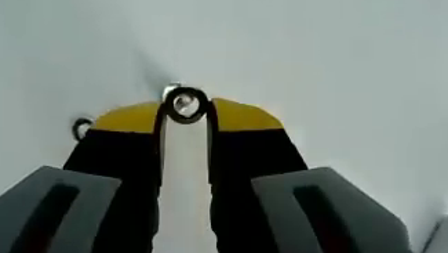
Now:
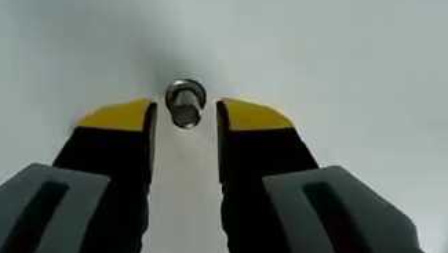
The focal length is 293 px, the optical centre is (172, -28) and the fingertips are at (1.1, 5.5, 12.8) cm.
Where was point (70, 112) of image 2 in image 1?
[70, 113]
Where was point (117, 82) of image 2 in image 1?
[114, 85]
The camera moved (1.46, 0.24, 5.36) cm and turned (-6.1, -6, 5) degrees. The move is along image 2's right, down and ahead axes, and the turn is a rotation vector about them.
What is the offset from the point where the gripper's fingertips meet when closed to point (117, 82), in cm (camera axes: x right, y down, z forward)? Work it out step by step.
In image 1: (114, 85)
Lens distortion: small
Corrected for the turn = (114, 85) rotated by (6.1, 6, -5) degrees = (155, 52)
Parallax in x = 155 - 117 = 38 px
Pixels from centre = 155 - 172 = -17 px
Depth = (focal length * move right - pixels from centre * move ahead) / parallax = (293 * 1.46 - (-17) * 5.36) / 38 = (427.78 - (-91.12)) / 38 = 518.9 / 38 = 13.7 cm
Right of the camera ≈ -2.7 cm
Down from the camera ≈ 5.5 cm
From the fingertips = (right, down, depth) - fingertips = (-2.7, 5.5, 13.7) - (1.1, 5.5, 12.8) = (-3.8, 0.0, 0.9) cm
Would the fingertips close on that exact spot? maybe
